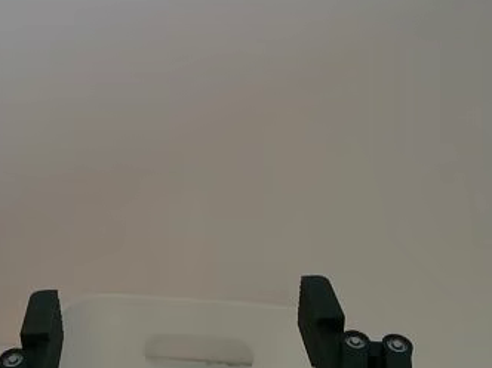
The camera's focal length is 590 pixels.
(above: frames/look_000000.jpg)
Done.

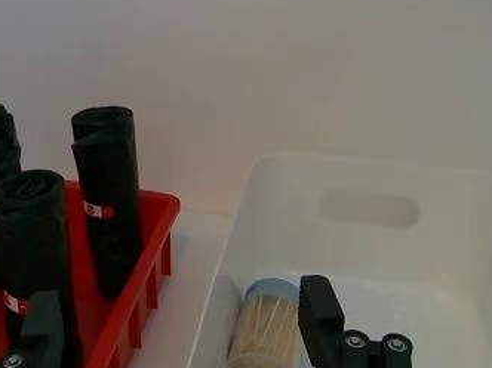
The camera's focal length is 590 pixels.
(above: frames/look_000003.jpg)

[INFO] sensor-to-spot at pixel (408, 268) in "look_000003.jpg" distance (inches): 20.4
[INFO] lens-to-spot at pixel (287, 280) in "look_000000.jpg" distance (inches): 19.9
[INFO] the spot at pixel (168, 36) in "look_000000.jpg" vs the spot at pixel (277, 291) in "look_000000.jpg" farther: spot at pixel (277, 291) in "look_000000.jpg"
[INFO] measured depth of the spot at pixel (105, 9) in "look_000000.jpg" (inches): 16.2
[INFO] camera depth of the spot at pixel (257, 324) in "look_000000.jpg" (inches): 16.6
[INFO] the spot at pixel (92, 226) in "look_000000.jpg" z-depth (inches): 19.1
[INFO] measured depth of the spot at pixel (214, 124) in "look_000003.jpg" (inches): 23.0
